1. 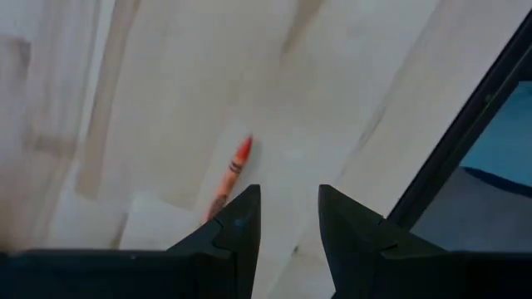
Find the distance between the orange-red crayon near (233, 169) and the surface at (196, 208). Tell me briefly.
Somewhere around 46 mm.
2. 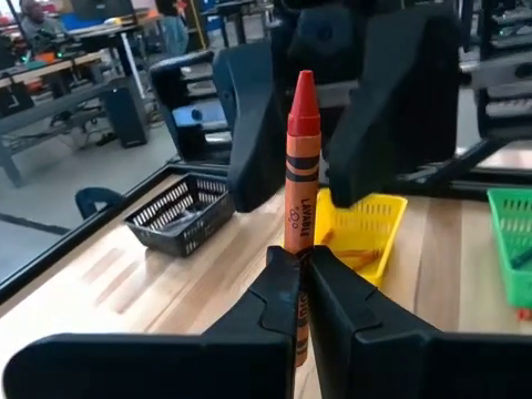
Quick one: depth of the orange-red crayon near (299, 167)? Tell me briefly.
It's about 92 mm away.
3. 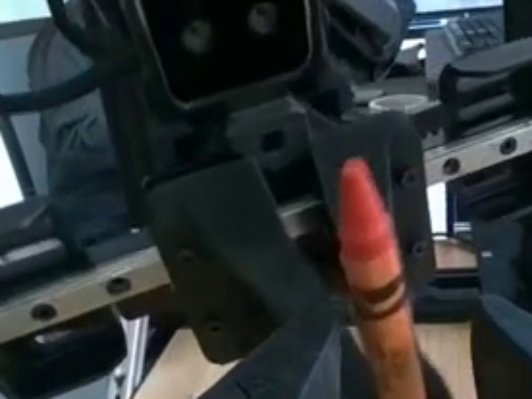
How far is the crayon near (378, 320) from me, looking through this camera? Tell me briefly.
The camera is 98 mm from the crayon near (378, 320).
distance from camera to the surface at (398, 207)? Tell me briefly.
168 mm, roughly.
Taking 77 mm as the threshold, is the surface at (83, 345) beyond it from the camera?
yep
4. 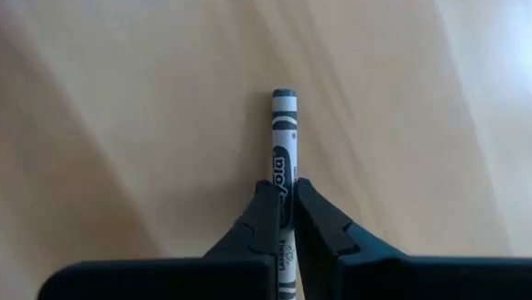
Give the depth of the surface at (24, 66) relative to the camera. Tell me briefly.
93 mm, roughly.
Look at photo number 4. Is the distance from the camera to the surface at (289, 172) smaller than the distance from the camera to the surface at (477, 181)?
yep
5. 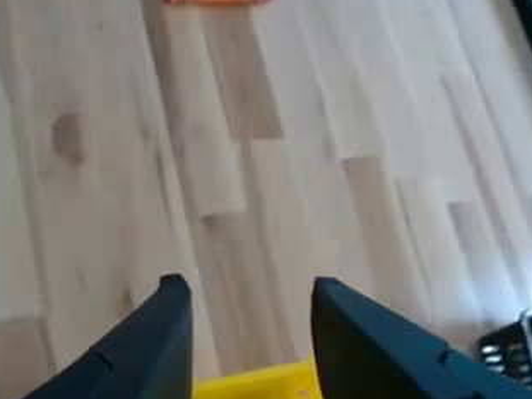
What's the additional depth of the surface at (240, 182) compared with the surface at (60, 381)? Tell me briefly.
About 309 mm further away.
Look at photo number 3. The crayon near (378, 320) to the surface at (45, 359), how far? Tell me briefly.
Around 121 mm, point to point.
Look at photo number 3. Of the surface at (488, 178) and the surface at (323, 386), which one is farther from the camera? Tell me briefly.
The surface at (488, 178), I'd say.
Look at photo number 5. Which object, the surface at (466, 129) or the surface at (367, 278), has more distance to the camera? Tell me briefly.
My answer is the surface at (466, 129).
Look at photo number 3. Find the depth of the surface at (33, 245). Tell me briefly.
About 174 mm.
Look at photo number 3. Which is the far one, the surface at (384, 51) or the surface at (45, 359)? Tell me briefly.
The surface at (384, 51) is the more distant one.
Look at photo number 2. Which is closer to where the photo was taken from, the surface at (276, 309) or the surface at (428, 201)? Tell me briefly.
The surface at (276, 309) is nearer the lens.
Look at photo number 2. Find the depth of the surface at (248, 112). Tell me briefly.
Its depth is about 126 mm.
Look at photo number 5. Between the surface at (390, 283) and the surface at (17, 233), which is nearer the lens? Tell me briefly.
The surface at (17, 233) is closer to the camera.
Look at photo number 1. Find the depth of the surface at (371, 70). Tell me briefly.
Roughly 170 mm.
